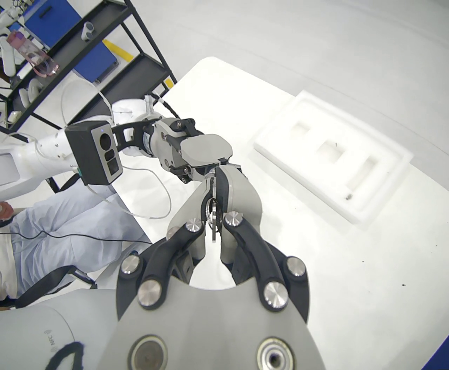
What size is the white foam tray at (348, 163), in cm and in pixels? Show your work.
Physical size ~ 31.8 cm
Edges: (281, 111), (389, 194)
Size in the image = sqrt((389 - 281)**2 + (194 - 111)**2) = 136 px
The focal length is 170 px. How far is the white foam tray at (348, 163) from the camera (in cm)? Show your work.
Depth = focal length * physical size / size in the image = 170 * 31.8 / 136 = 39.8 cm
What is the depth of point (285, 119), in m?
0.448
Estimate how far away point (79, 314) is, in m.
0.300
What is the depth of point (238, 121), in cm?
51.7
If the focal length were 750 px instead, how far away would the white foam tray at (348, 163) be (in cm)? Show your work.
Depth = focal length * physical size / size in the image = 750 * 31.8 / 136 = 175.4 cm
